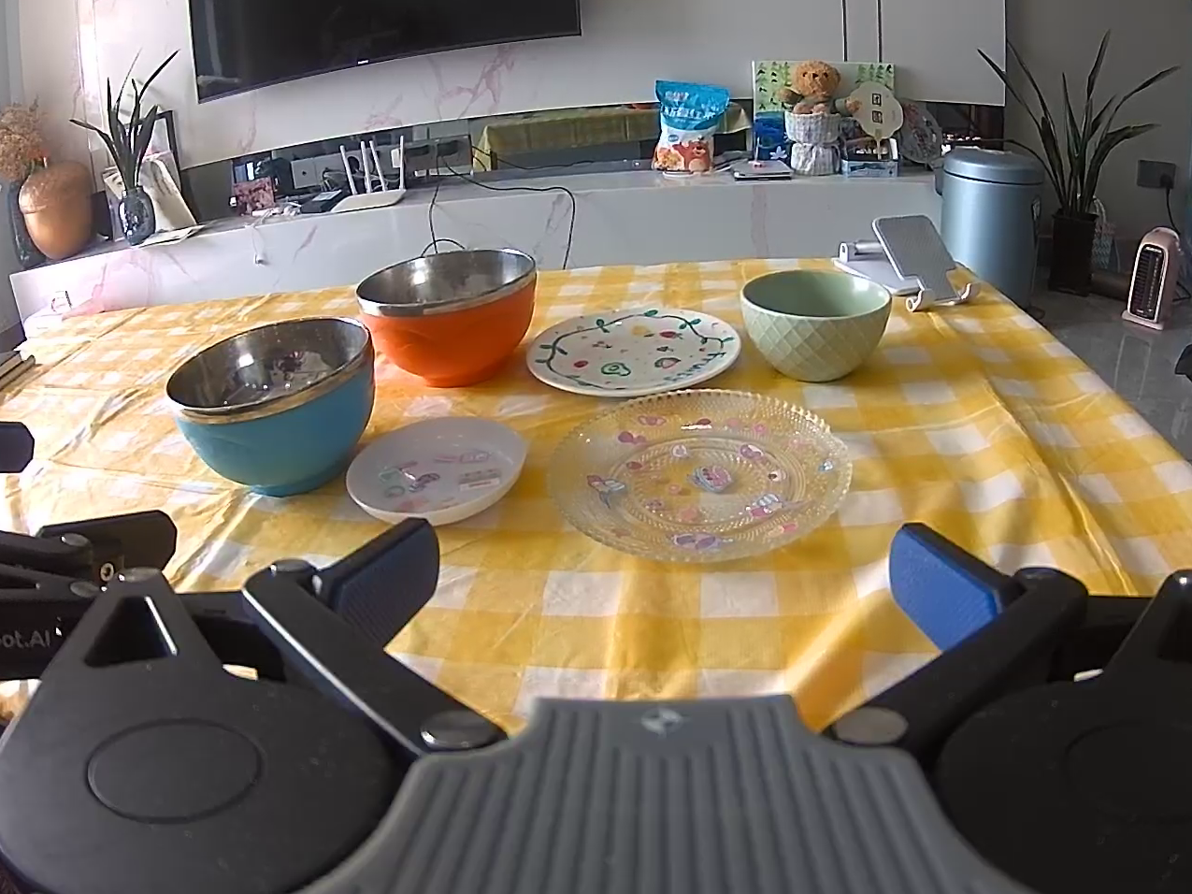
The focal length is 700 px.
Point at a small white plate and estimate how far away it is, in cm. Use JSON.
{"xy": [438, 469], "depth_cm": 36.0}
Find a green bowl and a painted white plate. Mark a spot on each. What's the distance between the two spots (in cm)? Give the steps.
Green bowl: pixel (816, 324), depth ≈ 39.8 cm
Painted white plate: pixel (634, 350), depth ≈ 48.9 cm
Gap across the image ≈ 11.0 cm
Depth gap = 48.9 - 39.8 = 9.1 cm
Total distance = sqrt(gap across the image^2 + depth gap^2) = sqrt(11.0^2 + 9.1^2) = 14.3 cm
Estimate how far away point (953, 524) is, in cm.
29.4
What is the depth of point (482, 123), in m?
1.825
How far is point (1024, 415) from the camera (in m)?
0.377
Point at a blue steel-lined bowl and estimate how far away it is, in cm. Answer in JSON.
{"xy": [274, 406], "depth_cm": 29.7}
